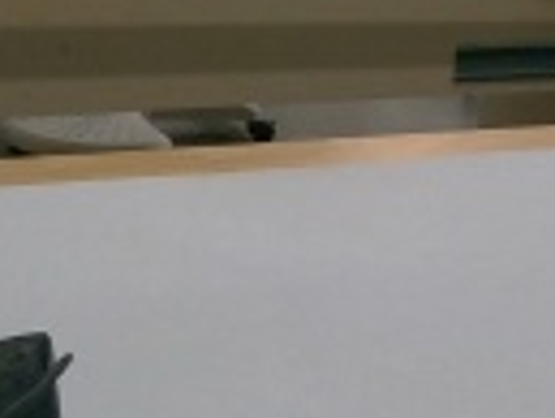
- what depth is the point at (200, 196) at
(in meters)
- 0.444m
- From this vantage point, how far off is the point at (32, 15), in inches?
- 57.0in
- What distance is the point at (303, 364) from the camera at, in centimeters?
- 31.0cm
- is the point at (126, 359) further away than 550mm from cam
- No
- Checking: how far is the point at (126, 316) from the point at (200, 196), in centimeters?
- 11.5cm
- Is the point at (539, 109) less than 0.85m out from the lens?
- No
